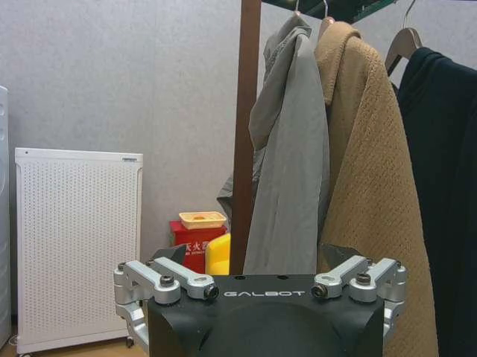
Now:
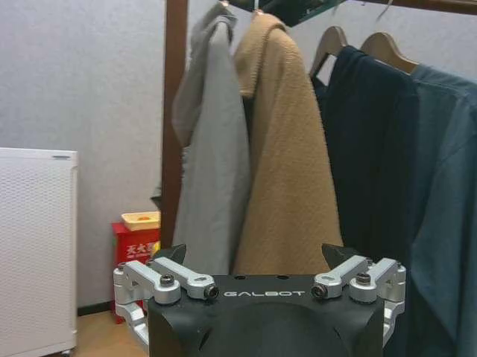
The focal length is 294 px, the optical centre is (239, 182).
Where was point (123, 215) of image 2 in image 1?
[180, 214]
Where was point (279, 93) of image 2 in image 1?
[361, 100]
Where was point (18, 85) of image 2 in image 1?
[93, 95]
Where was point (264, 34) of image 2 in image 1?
[342, 43]
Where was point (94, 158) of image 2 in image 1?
[155, 160]
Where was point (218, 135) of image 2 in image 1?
[305, 141]
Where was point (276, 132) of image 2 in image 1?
[359, 138]
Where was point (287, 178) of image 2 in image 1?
[370, 181]
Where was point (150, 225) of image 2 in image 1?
[205, 225]
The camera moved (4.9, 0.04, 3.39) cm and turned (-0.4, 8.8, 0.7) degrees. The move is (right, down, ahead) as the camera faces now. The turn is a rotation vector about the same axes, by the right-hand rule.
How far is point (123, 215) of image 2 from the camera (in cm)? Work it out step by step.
In image 1: (180, 214)
Lens distortion: small
Without the rotation = (180, 214) rotated by (0.4, -8.8, -0.7) degrees = (132, 214)
Shift in x = 132 − 123 = 9 px, too small to triangulate
Estimated depth ≈ 187.3 cm
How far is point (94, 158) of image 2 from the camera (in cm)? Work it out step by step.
In image 1: (155, 160)
Lens distortion: small
Without the rotation = (155, 160) rotated by (0.4, -8.8, -0.7) degrees = (103, 158)
Shift in x = 103 − 94 = 9 px, too small to triangulate
Estimated depth ≈ 179.5 cm
